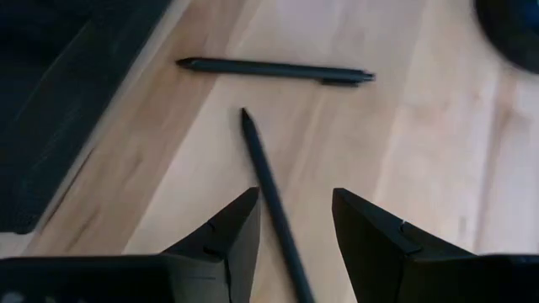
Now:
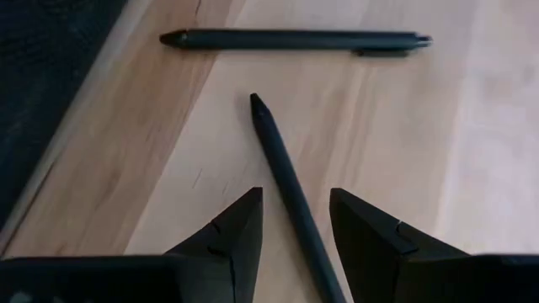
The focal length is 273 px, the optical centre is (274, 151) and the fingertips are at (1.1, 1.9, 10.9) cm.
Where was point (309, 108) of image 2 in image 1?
[282, 122]
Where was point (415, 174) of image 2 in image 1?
[357, 175]
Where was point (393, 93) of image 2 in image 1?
[345, 114]
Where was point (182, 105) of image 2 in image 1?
[189, 113]
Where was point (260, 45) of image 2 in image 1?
[250, 72]
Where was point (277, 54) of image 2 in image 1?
[262, 79]
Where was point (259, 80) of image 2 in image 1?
[248, 98]
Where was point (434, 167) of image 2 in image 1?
[371, 171]
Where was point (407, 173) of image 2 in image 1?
[351, 174]
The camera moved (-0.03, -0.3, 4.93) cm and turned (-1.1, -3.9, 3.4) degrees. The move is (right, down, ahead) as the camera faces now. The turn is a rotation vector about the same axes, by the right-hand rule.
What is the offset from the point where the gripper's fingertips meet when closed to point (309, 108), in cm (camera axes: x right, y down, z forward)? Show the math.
In image 1: (282, 122)
Lens distortion: small
Without the rotation = (282, 122) rotated by (1.1, 3.9, -3.4) degrees = (299, 116)
Shift in x = 299 − 309 = -10 px
Pixels from centre = 299 − 274 = 25 px
Depth = (focal length × move right − pixels from centre × move ahead) / shift = (273 × (-0.03) − 25 × 4.93) / (-10) = (-8.19 − 123.25) / (-10) = -131.44 / (-10) = 13.1 cm
Right of the camera = (x − centre x) × depth / focal length = (309 − 274) × 13.1 / 273 = 1.7 cm
Down from the camera = (y − centre y) × depth / focal length = (108 − 151) × 13.1 / 273 = -2.1 cm
Offset = (right, down, depth) − fingertips = (1.7, -2.1, 13.1) − (1.1, 1.9, 10.9) = (0.6, -4.0, 2.2) cm
Between the fingers? no
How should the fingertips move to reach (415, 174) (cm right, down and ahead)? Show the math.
In image 1: (357, 175)
Lens distortion: small
Without the rotation = (357, 175) rotated by (1.1, 3.9, -3.4) degrees = (379, 165)
Shift in x = 379 − 415 = -36 px
Pixels from centre = 379 − 274 = 105 px
Depth = (focal length × move right − pixels from centre × move ahead) / shift = (273 × (-0.03) − 105 × 4.93) / (-36) = (-8.19 − 517.65) / (-36) = -525.84 / (-36) = 14.6 cm
Right of the camera = (x − centre x) × depth / focal length = (415 − 274) × 14.6 / 273 = 7.5 cm
Down from the camera = (y − centre y) × depth / focal length = (174 − 151) × 14.6 / 273 = 1.2 cm
Offset = (right, down, depth) − fingertips = (7.5, 1.2, 14.6) − (1.1, 1.9, 10.9) = (6.4, -0.7, 3.7) cm
Between the fingers? no
